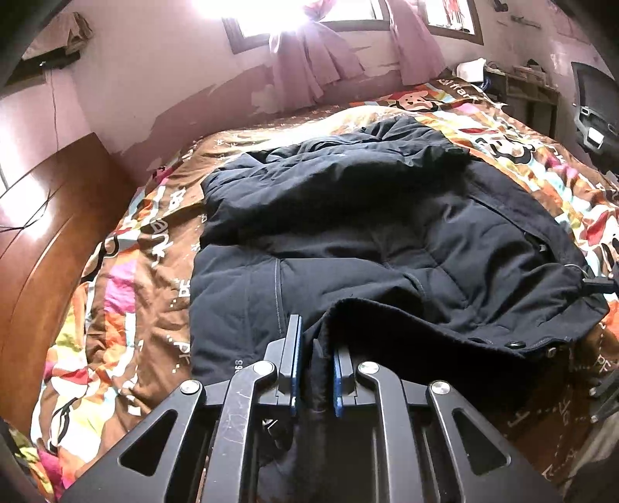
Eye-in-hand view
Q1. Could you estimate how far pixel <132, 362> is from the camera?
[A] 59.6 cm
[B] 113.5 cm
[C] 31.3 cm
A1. [C] 31.3 cm

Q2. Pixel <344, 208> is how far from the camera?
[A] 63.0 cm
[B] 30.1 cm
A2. [B] 30.1 cm

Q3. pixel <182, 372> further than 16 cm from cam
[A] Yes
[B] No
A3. [A] Yes

